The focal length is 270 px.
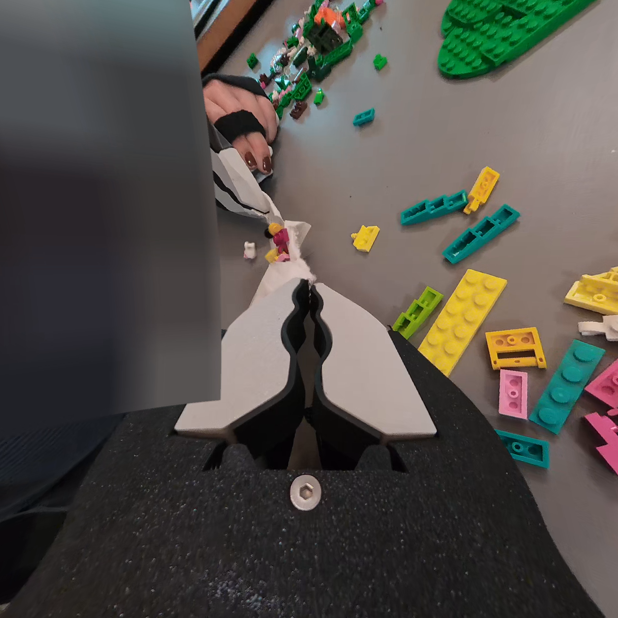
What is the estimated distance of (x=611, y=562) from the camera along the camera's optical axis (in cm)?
7.6

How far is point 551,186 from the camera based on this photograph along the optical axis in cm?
11.7

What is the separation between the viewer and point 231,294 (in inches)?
9.40

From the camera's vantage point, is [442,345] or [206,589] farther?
[442,345]

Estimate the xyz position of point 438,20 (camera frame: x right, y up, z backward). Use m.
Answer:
(0.096, 0.213, -0.197)

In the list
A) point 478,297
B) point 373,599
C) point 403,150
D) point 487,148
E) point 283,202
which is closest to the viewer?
point 373,599

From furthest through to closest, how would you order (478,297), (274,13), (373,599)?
(274,13) → (478,297) → (373,599)

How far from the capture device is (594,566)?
0.078 m

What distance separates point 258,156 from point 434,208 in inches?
6.40

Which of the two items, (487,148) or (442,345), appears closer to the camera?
(442,345)

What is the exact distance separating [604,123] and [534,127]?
2.5cm

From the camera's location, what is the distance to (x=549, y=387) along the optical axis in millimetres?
94

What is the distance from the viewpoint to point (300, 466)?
0.143 meters

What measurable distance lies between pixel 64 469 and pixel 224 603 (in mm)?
389

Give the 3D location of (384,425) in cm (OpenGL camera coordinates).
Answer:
(1.8, -2.8, -6.5)

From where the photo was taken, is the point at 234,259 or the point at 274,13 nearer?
the point at 234,259

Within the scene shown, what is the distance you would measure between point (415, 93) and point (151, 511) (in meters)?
0.253

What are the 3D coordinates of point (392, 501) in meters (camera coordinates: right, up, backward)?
(0.015, -0.034, -0.049)

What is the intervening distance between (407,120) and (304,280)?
0.480ft

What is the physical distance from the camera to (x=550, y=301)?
104 mm

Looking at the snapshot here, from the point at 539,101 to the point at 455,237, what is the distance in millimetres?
78

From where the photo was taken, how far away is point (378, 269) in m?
0.156

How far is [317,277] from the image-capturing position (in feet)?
0.602
